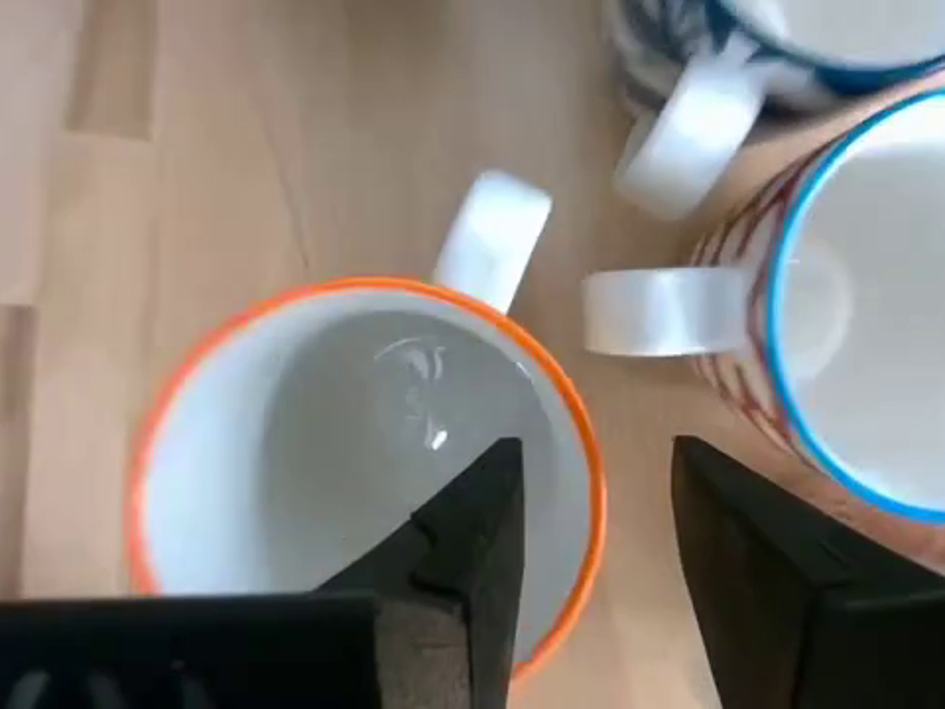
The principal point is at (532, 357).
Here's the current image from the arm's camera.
Q1. camera frame (x right, y down, z forward): where is the white handle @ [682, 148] relative to the fingertip point, in mm?
A1. [17, -60, 18]

